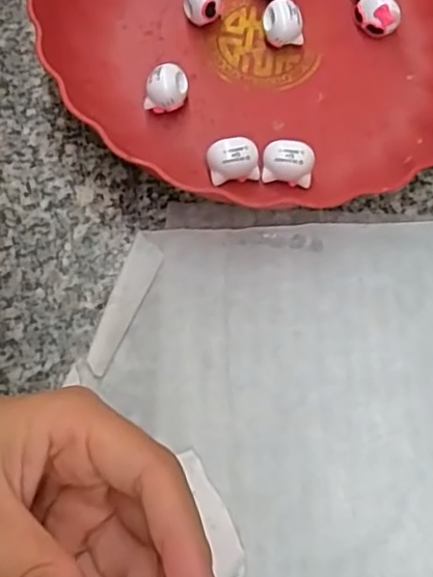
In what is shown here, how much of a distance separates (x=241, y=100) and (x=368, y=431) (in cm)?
18.0

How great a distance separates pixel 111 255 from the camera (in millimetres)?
314

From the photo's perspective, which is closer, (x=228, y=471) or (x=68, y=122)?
(x=228, y=471)

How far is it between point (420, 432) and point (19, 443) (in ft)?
0.599

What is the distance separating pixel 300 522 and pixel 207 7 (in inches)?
10.23

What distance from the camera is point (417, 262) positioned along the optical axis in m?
0.322

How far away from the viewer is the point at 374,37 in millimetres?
364

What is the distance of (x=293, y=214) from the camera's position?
0.325 meters

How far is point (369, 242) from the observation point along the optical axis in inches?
12.69

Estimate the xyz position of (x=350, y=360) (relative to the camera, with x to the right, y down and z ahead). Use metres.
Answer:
(0.062, 0.032, 0.306)

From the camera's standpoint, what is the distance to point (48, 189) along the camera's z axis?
32.2 cm

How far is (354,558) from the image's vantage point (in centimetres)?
28.1

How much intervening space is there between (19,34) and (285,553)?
0.299 m

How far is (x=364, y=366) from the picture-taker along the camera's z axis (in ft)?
1.003

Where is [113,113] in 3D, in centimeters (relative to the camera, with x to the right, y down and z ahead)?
(-5.6, -9.6, 33.5)

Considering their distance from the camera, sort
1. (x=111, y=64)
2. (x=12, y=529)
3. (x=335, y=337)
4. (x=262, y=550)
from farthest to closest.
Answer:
(x=111, y=64) > (x=335, y=337) > (x=262, y=550) > (x=12, y=529)

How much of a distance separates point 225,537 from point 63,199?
0.173 m

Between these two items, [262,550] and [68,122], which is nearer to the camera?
[262,550]

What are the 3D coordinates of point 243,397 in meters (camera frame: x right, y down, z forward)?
(0.012, 0.047, 0.296)

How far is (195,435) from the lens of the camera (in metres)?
0.289

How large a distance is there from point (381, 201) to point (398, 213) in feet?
0.033

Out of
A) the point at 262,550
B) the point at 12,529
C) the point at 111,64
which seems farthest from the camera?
the point at 111,64
